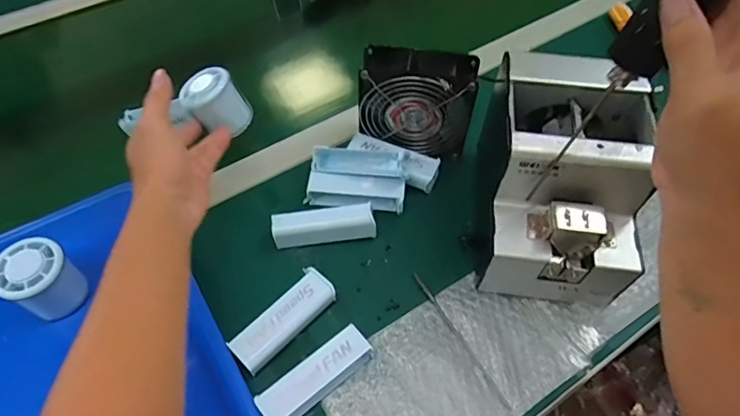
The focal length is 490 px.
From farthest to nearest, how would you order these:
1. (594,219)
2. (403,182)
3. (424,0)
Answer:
(424,0)
(403,182)
(594,219)

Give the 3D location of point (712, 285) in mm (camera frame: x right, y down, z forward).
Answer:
(200, 45, 286)

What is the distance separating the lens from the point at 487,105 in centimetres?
51.2

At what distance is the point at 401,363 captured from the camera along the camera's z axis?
0.430 meters

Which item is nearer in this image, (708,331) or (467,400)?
(708,331)

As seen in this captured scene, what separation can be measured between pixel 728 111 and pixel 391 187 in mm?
322

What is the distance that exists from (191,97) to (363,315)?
11.16 inches

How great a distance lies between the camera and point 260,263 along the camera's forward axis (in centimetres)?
48.8

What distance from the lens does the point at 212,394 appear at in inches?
15.62

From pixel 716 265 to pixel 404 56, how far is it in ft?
1.055

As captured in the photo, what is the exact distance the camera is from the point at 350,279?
47.9 centimetres

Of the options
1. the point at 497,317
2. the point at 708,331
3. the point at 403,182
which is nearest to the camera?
the point at 708,331

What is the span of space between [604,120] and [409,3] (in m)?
0.871

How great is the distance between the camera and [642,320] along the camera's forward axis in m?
0.413

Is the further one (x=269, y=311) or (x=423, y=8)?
(x=423, y=8)

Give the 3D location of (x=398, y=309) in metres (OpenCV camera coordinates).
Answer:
(0.027, 0.096, 0.462)

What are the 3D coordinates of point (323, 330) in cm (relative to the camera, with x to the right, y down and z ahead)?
(-4.3, 11.3, 45.1)

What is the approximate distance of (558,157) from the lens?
1.247 ft

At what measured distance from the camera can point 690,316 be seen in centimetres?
30.4

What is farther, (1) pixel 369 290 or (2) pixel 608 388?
(2) pixel 608 388

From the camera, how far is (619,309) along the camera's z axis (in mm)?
450

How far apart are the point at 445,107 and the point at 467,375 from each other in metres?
0.264

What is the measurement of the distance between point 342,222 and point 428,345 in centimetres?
14.2
